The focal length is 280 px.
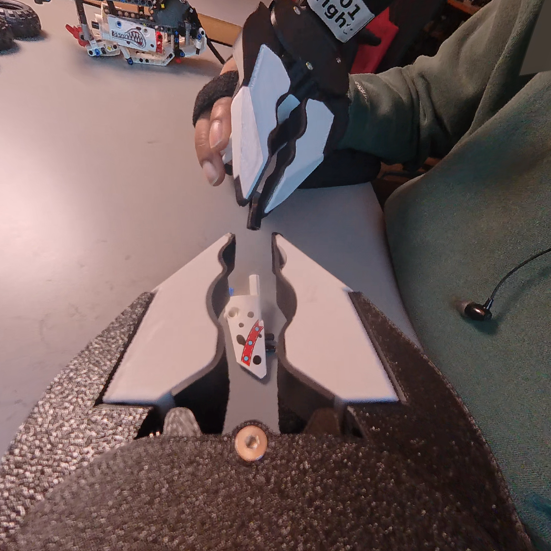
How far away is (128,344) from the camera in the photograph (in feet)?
0.24

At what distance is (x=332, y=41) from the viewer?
0.673 feet

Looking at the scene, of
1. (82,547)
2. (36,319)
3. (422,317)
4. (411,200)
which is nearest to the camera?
(82,547)

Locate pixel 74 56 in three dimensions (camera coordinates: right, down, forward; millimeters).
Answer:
(-264, -287, 339)

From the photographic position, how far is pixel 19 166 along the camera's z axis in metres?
0.22

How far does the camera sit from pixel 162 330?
0.08 metres

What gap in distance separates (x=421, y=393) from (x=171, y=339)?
2.55 inches

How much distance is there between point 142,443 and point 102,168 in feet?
0.88

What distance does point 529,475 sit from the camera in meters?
0.17

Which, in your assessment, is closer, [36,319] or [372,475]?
[372,475]

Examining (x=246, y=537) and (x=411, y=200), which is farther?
(x=411, y=200)

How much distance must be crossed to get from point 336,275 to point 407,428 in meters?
0.20

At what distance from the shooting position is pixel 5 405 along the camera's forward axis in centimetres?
13.3

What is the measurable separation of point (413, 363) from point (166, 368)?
6.4cm

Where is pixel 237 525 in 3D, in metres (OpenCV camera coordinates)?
(-0.006, 0.038, 0.043)

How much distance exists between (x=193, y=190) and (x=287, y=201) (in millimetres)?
98

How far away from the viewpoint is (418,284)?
0.25 metres

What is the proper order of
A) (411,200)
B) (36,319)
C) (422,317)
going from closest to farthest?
1. (36,319)
2. (422,317)
3. (411,200)

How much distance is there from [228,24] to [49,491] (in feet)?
2.19

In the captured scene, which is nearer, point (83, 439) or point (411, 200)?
point (83, 439)

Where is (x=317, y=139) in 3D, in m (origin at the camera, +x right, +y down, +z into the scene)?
(0.026, -0.087, 0.176)

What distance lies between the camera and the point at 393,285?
0.27 metres

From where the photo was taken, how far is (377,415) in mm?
64
